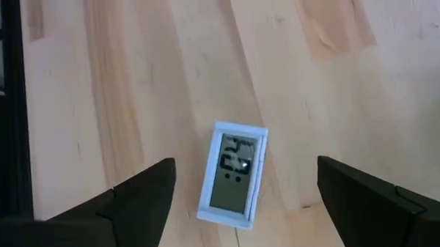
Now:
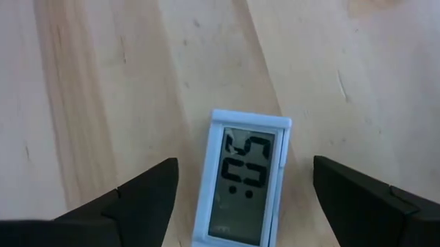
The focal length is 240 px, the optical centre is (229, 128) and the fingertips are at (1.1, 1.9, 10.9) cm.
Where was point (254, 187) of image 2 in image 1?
[242, 174]
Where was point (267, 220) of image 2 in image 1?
[249, 197]
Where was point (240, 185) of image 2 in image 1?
[232, 173]
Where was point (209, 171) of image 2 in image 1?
[211, 163]
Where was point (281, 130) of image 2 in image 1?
[261, 136]
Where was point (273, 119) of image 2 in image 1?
[256, 129]
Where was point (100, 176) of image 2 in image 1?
[132, 166]
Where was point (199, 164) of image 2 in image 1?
[204, 158]
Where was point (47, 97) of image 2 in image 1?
[94, 106]
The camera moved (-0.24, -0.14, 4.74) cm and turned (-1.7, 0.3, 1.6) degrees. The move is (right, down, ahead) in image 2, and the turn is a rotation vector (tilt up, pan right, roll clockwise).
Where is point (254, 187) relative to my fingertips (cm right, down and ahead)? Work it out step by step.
Match in image 1: (242, 174)
Lens distortion: small
Without the rotation = (242, 174) rotated by (1.7, -0.3, -1.6) degrees = (242, 166)
Disparity in y = 166 − 187 = -21 px
Pixels from centre = 166 − 128 = 38 px
Depth = (focal length × move down − pixels from centre × move ahead) ÷ disparity = (240 × (-0.14) − 38 × 4.74) ÷ (-21) = (-33.6 − 180.12) ÷ (-21) = -213.72 ÷ (-21) = 10.2 cm
Right of the camera = (x − centre x) × depth ÷ focal length = (254 − 229) × 10.2 ÷ 240 = 1.1 cm
Down from the camera = (y − centre y) × depth ÷ focal length = (187 − 128) × 10.2 ÷ 240 = 2.5 cm
From the fingertips = (right, down, depth) − fingertips = (1.1, 2.5, 10.2) − (1.1, 1.9, 10.9) = (0.0, 0.6, -0.7) cm
Between the fingers? yes
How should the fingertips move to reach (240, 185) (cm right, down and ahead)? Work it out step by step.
Match in image 1: (232, 173)
Lens distortion: small, but the point shifts too little to triangulate reliably
Estimated depth ≈ 9.6 cm
Right of the camera = (x − centre x) × depth ÷ focal length = (240 − 229) × 9.6 ÷ 240 = 0.4 cm
Down from the camera = (y − centre y) × depth ÷ focal length = (185 − 128) × 9.6 ÷ 240 = 2.3 cm
From the fingertips = (right, down, depth) − fingertips = (0.4, 2.3, 9.6) − (1.1, 1.9, 10.9) = (-0.7, 0.4, -1.3) cm
Between the fingers? yes
